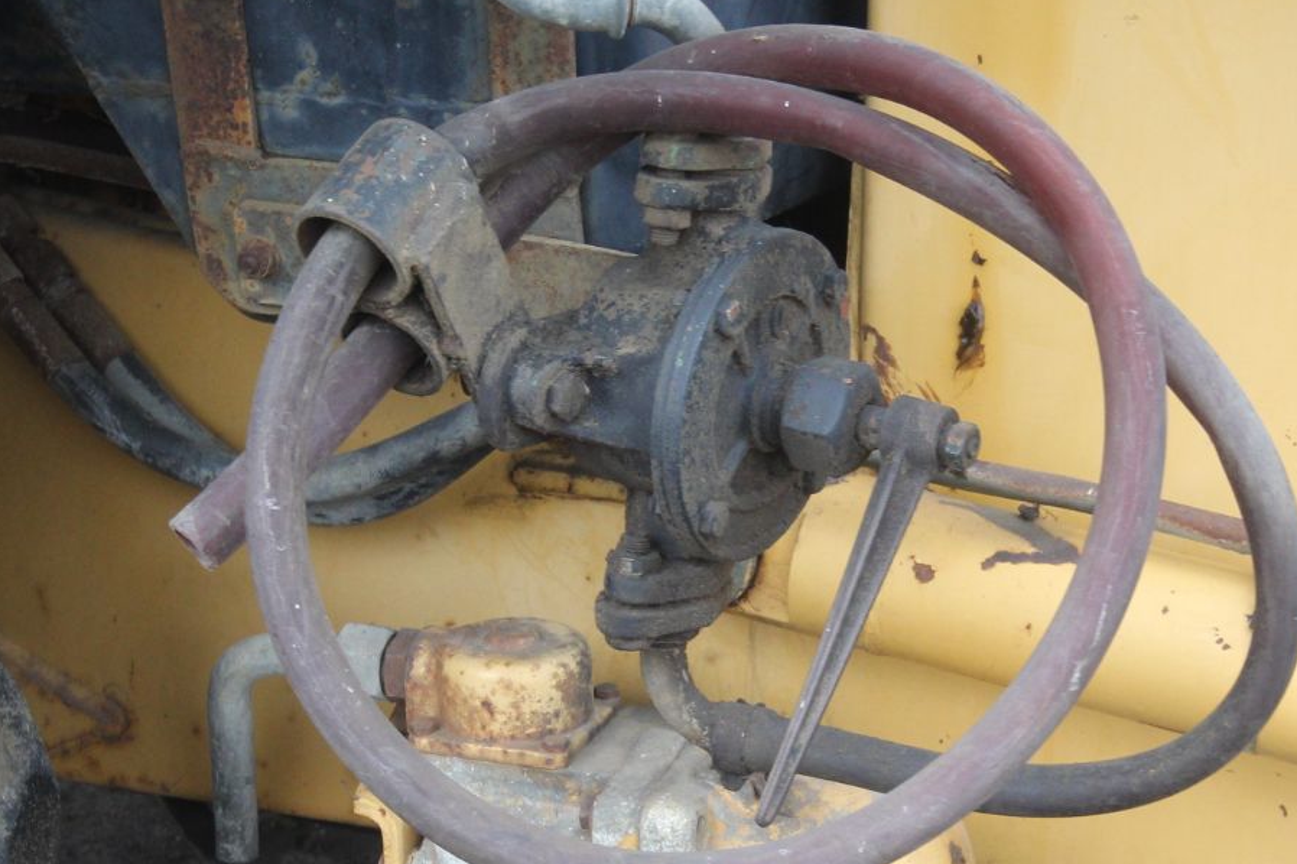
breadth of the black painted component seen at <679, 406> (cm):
12.7
